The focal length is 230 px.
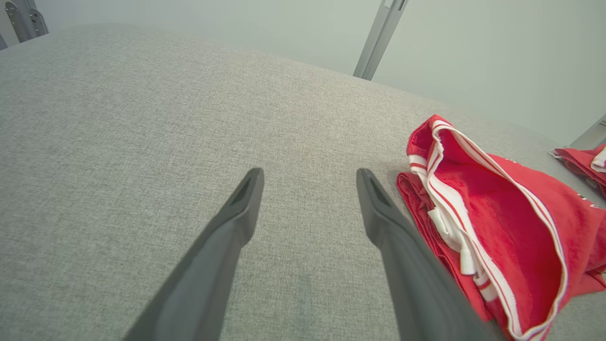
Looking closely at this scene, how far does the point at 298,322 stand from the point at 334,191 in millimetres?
97

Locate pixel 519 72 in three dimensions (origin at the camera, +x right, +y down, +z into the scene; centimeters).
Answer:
(71.1, -30.1, 72.7)

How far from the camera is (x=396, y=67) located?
2.339ft

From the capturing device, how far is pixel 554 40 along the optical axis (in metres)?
0.654

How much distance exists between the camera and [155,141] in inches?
7.20

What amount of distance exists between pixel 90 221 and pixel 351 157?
0.202 metres

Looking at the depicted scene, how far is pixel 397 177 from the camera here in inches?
8.77

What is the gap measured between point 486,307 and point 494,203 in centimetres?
8.2

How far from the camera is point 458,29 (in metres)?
0.634

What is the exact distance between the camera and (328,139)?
0.780 feet

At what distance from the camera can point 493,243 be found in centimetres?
17.5

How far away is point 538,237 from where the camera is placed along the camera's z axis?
0.166 metres

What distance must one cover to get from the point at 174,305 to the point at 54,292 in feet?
0.375

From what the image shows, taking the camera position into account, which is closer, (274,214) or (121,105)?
(274,214)

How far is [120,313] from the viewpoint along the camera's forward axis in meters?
0.112

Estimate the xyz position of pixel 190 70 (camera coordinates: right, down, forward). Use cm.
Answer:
(-13.1, -11.0, 27.0)

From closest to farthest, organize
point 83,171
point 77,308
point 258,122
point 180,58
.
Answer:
point 77,308 → point 83,171 → point 258,122 → point 180,58

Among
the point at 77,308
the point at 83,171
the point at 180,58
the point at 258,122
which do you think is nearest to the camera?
the point at 77,308

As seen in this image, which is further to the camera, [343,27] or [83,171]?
[343,27]

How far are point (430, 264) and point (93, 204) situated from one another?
0.600ft

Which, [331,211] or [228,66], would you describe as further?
[228,66]

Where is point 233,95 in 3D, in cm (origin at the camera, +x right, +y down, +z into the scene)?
(-7.5, -7.4, 25.2)

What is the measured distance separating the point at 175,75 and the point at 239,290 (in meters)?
0.236
